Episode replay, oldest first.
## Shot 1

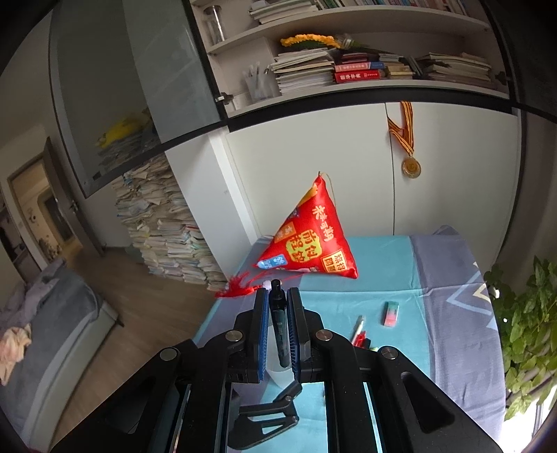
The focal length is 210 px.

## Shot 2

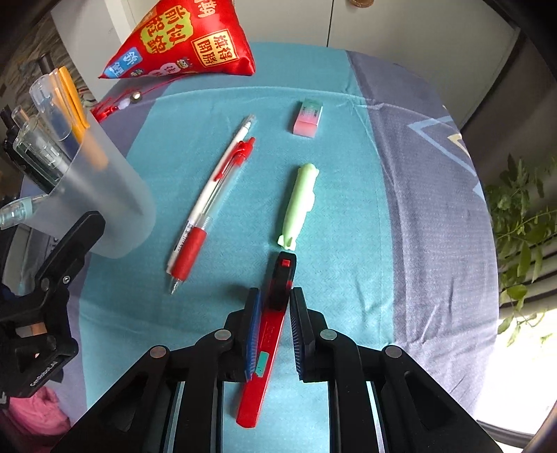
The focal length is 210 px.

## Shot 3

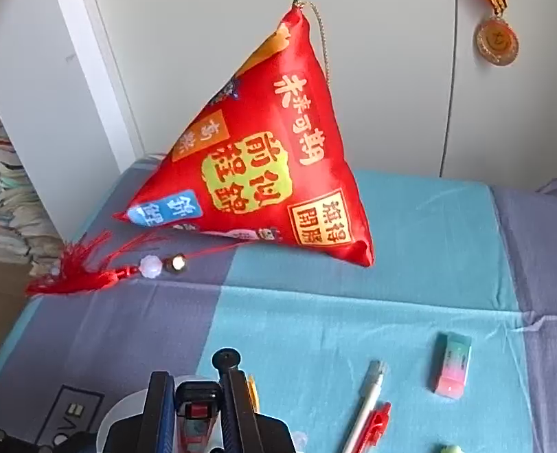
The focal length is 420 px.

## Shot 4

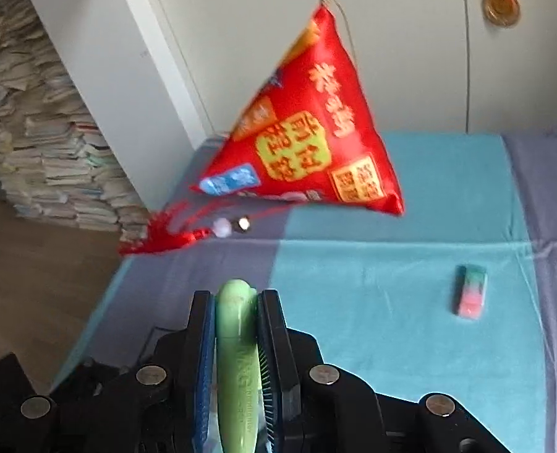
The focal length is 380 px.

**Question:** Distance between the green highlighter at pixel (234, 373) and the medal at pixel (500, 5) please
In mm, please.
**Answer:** 601 mm

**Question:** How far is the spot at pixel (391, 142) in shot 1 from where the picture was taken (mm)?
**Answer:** 507 mm

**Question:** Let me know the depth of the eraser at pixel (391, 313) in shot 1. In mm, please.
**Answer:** 308 mm

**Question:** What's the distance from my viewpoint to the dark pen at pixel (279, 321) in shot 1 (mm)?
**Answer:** 116 mm

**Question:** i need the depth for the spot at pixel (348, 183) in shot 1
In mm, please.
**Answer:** 630 mm

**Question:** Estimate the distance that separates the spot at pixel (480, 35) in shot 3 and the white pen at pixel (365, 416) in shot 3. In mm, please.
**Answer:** 501 mm

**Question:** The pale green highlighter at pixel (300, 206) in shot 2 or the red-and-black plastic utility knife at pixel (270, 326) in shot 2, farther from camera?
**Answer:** the pale green highlighter

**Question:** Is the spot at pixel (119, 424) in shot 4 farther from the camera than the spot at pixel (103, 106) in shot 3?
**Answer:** no

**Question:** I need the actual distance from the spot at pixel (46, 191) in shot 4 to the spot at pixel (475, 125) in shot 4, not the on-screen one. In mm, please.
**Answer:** 1370 mm

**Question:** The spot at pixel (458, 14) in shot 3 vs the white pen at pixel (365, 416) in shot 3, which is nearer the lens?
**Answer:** the white pen at pixel (365, 416) in shot 3

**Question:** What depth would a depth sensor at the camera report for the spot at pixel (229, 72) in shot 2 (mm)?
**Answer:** 206 mm

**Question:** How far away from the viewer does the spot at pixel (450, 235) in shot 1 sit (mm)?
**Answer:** 403 mm

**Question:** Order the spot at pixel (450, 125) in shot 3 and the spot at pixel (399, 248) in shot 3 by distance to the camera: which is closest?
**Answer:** the spot at pixel (399, 248) in shot 3

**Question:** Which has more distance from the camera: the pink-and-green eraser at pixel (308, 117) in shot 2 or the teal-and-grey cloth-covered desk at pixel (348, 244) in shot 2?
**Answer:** the pink-and-green eraser

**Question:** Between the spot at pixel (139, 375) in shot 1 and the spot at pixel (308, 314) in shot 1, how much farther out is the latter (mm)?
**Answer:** 44 mm

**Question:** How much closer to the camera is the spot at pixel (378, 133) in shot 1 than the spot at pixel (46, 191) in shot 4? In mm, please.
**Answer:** 718 mm

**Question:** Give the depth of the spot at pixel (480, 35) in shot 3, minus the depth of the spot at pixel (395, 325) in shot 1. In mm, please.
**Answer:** 193 mm

